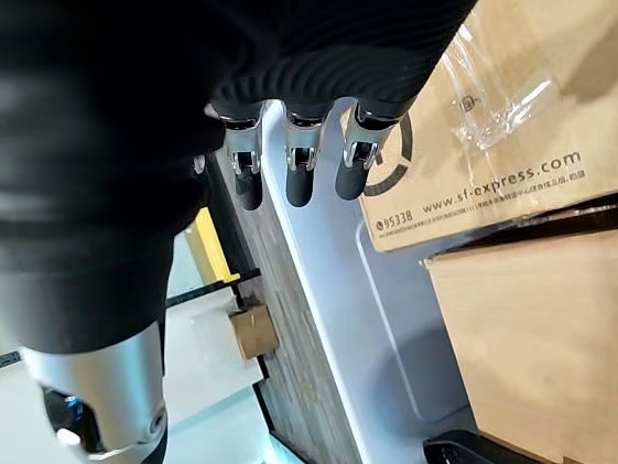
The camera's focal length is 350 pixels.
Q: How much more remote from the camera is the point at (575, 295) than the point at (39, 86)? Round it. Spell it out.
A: Nine inches
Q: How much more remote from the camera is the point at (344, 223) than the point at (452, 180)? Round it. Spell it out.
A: Five inches
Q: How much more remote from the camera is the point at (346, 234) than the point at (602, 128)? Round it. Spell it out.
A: Eight inches
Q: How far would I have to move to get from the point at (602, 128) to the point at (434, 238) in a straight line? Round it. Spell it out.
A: Five inches
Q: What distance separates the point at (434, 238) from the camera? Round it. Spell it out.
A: Twelve inches
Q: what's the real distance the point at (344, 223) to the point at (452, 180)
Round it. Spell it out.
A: Six inches
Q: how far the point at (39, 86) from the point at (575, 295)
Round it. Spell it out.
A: Thirteen inches
